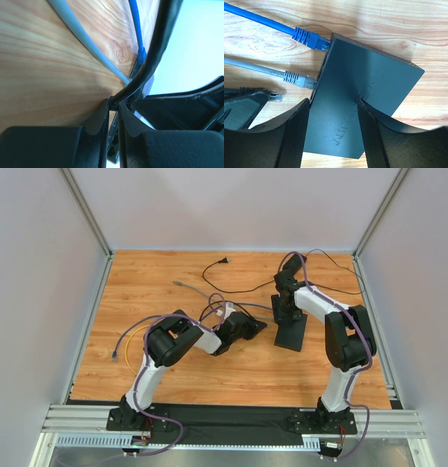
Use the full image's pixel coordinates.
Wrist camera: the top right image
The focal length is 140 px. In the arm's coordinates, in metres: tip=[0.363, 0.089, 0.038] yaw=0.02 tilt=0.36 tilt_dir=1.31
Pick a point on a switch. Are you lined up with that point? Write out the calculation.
Switch: at (363, 88)
Going straight down, the gripper lands at: (333, 101)
Error right in the picture ~ 0.031 m
Error up in the picture ~ 0.017 m
Picture right, in the arm's axes = (cos(yaw), sin(yaw)) = (cos(0.02), sin(0.02)) = (1.000, 0.020)
Picture up, in the arm's axes = (-sin(yaw), cos(yaw)) = (-0.020, 1.000)
Move = error right * picture right + error up * picture up = 0.031 * (1.000, 0.020) + 0.017 * (-0.020, 1.000) = (0.031, 0.018) m
Target = tip + move = (0.363, 0.089) + (0.031, 0.018) = (0.394, 0.107) m
Distance to move = sqrt(0.031**2 + 0.018**2) = 0.036 m
Lined up (within 0.02 m)? 0.036 >= 0.02, so no
